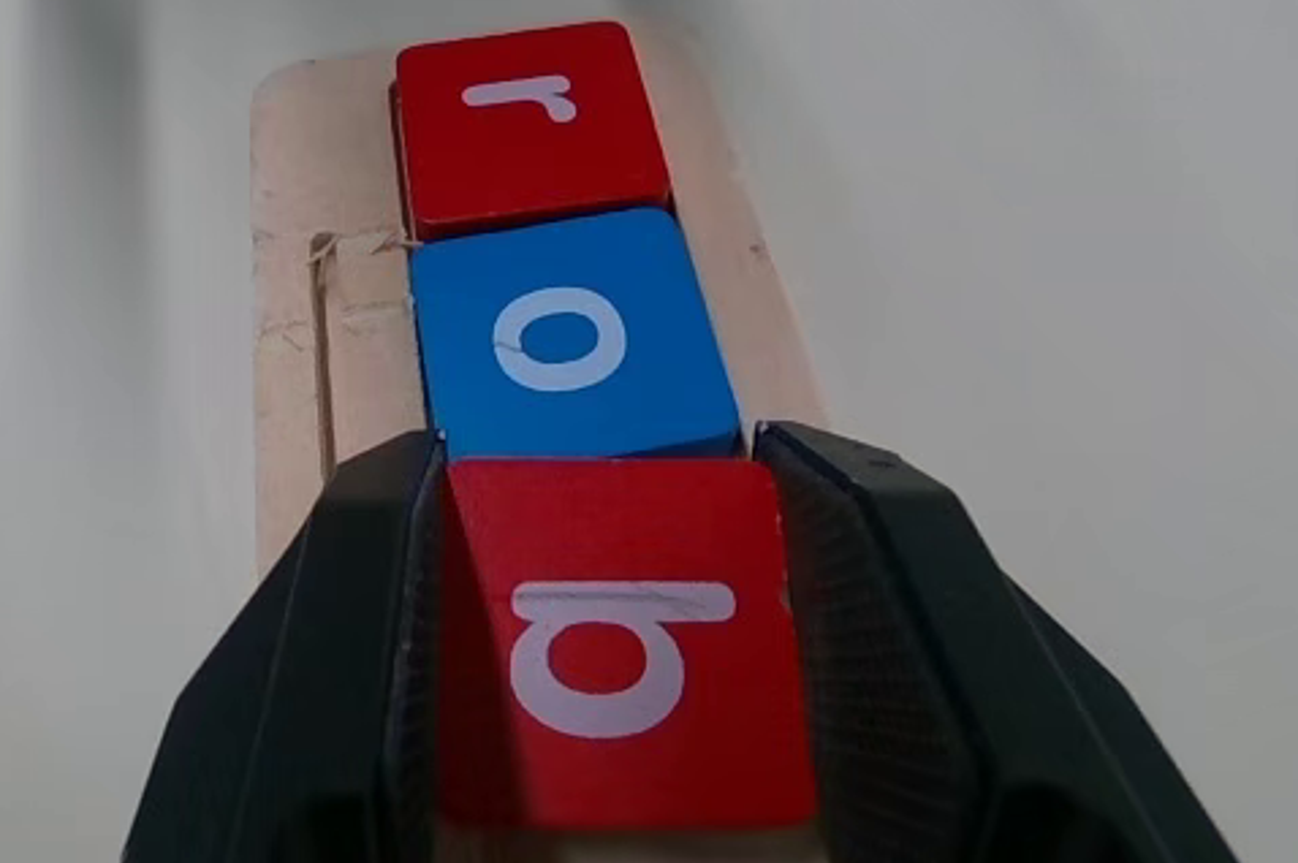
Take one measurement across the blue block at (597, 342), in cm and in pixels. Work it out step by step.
Actual size ≈ 3.1 cm
Edge pixels: (423, 367), (711, 326)
Size in pixels = √((711 − 423)² + (367 − 326)²) = 291 px
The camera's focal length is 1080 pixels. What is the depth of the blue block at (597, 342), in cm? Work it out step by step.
Distance from the camera = focal length × actual size ÷ size in pixels = 1080 × 3.1 ÷ 291 = 11.5 cm
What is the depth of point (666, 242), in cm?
12.2
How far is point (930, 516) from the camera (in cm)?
7.6
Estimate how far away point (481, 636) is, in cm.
8.8
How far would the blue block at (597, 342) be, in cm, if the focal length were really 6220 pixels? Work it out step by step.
Distance from the camera = focal length × actual size ÷ size in pixels = 6220 × 3.1 ÷ 291 = 66.3 cm
